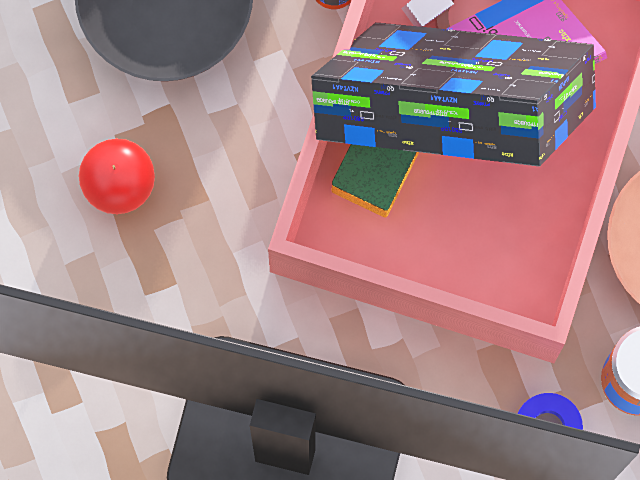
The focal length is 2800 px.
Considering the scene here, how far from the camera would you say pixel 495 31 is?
282.2 centimetres

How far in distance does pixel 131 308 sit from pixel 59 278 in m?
0.079

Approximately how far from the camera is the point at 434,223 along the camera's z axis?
283.5 cm

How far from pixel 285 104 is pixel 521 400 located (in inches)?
15.18

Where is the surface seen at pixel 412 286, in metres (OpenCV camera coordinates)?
(0.089, 0.045, 2.703)

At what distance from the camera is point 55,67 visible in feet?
9.413

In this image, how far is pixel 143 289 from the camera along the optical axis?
2.824 meters

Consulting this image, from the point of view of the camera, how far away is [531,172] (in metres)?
2.846

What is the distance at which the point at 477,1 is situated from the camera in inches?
113.44

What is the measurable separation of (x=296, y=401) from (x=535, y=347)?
1.187 feet

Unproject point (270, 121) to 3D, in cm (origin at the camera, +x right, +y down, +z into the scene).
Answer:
(-5.0, -12.1, 285.9)

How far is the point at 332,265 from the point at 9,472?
39.0 cm

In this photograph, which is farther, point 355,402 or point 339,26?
point 339,26

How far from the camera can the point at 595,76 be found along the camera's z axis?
2.866 m

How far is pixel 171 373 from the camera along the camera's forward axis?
251.0cm

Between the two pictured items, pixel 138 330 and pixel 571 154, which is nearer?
pixel 138 330

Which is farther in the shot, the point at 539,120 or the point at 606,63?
the point at 606,63
